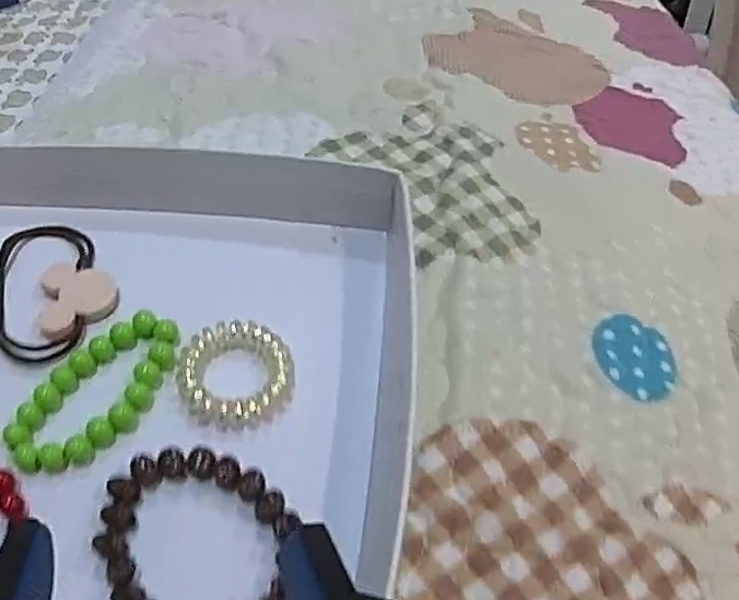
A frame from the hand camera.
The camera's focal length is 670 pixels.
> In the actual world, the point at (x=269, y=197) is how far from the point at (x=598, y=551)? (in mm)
190
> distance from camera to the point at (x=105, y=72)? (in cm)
37.0
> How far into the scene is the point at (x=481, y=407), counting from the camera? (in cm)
23.8
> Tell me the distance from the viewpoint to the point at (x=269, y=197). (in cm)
28.1
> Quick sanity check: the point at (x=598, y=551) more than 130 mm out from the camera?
Yes
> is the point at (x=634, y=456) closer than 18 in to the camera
Yes
